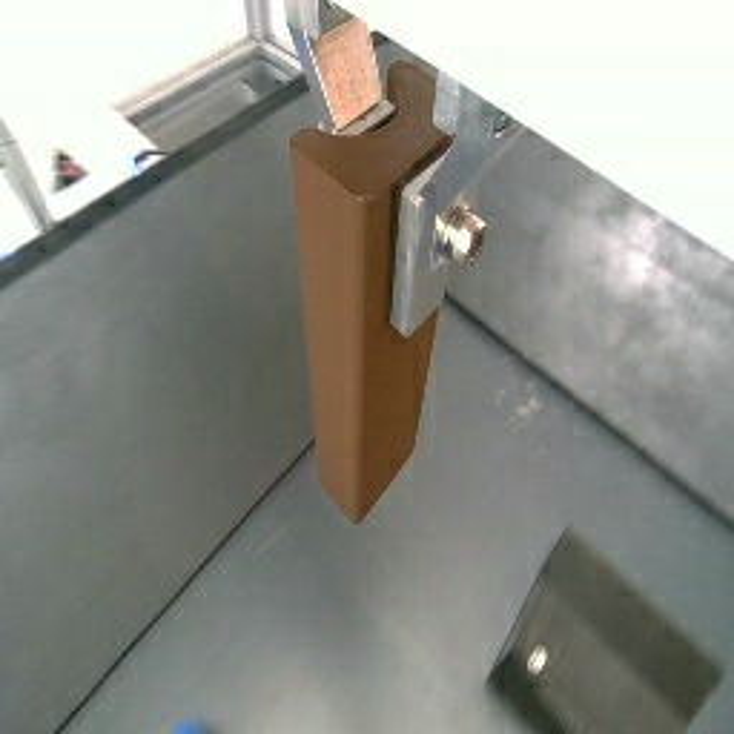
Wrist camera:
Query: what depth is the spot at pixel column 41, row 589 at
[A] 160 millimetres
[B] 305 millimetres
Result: [B] 305 millimetres
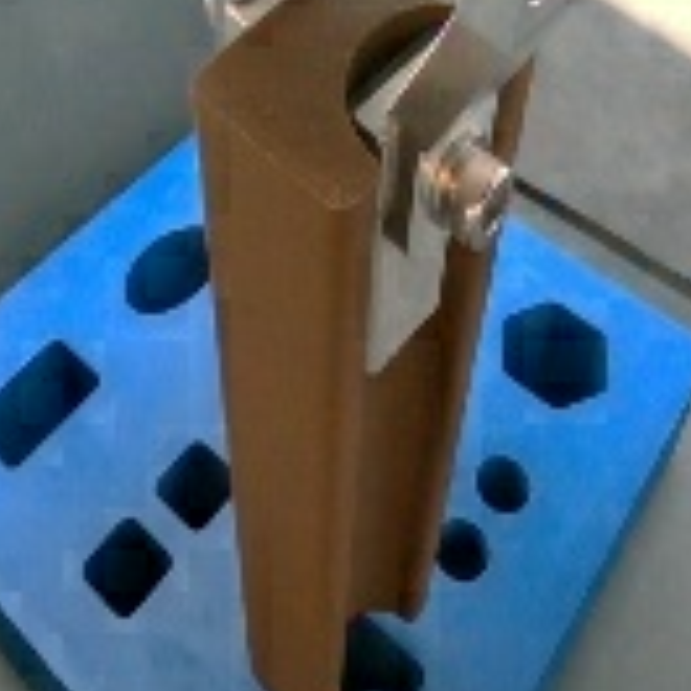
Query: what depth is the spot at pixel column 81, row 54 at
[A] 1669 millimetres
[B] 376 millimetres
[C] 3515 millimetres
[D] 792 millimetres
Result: [B] 376 millimetres
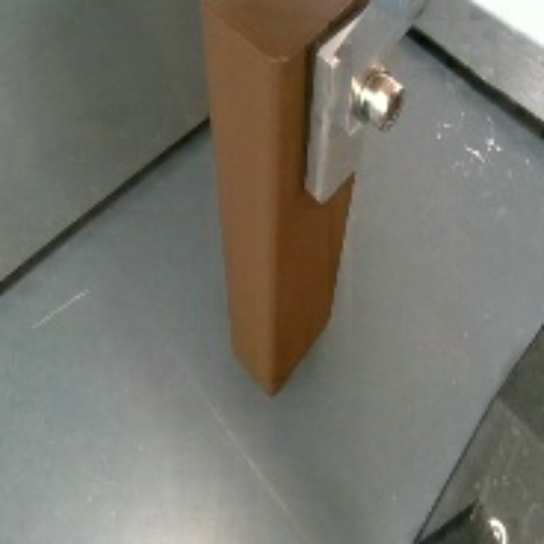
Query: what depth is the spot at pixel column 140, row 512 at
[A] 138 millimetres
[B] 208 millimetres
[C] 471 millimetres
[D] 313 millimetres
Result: [B] 208 millimetres
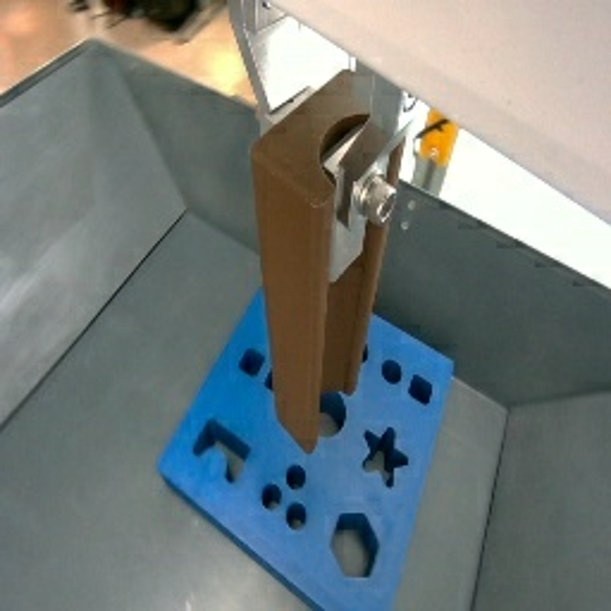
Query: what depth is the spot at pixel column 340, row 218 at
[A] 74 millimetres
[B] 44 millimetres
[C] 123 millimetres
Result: [C] 123 millimetres
